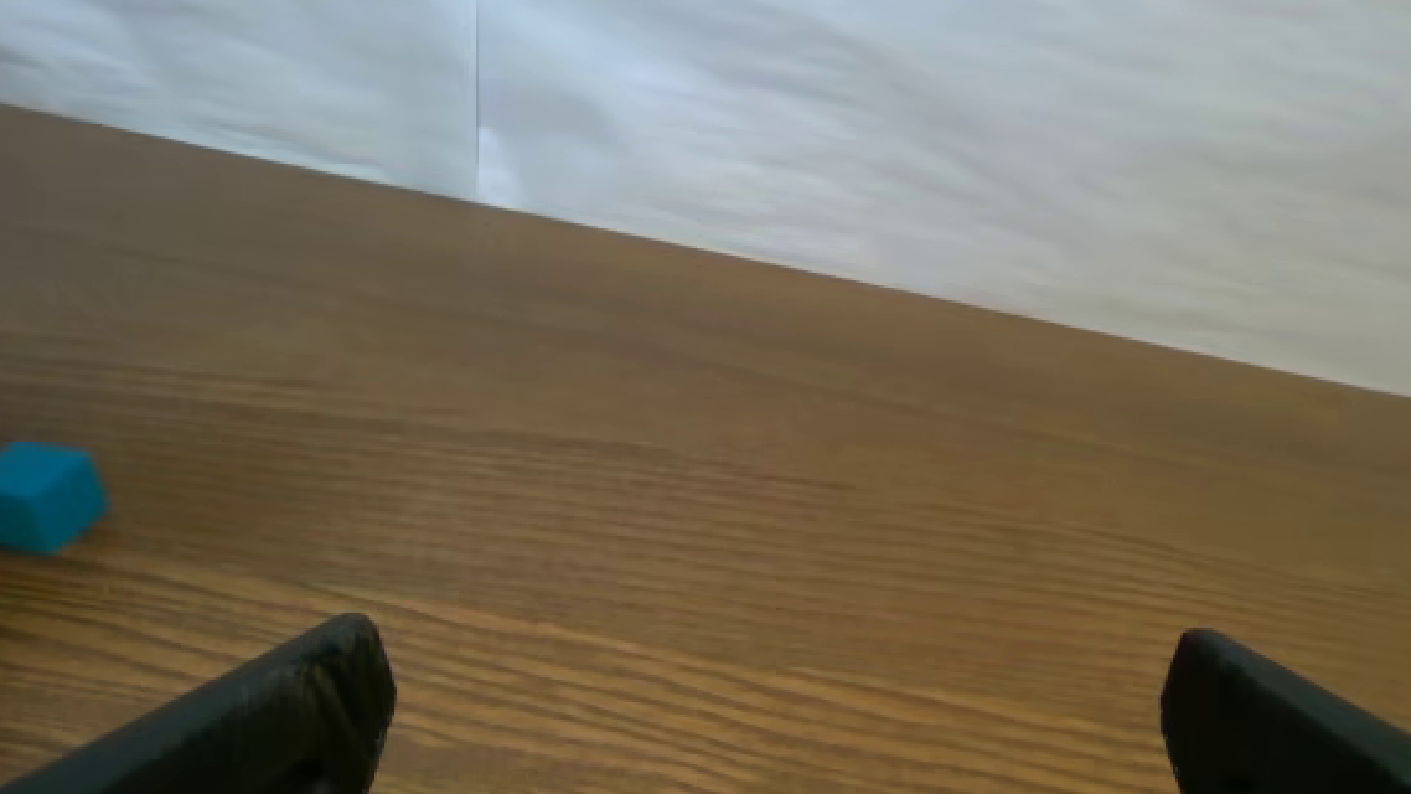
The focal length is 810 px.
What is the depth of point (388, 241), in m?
0.53
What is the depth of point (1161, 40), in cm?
52.5
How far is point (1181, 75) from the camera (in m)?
0.54
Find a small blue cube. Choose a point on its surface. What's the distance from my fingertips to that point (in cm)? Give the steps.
Where the fingertips would meet: pixel (775, 670), depth: about 9.9 cm
Small blue cube: pixel (45, 507), depth: about 28.1 cm
Forward = object depth - fingertip depth = 28.1 - 9.9 = 18.2 cm
Right of the fingertips: about -25.4 cm
Down from the fingertips: about 0.0 cm
Distance = sqrt(forward^2 + right^2 + down^2) = sqrt(18.2^2 + (-25.4)^2 + 0.0^2) = 31.2 cm
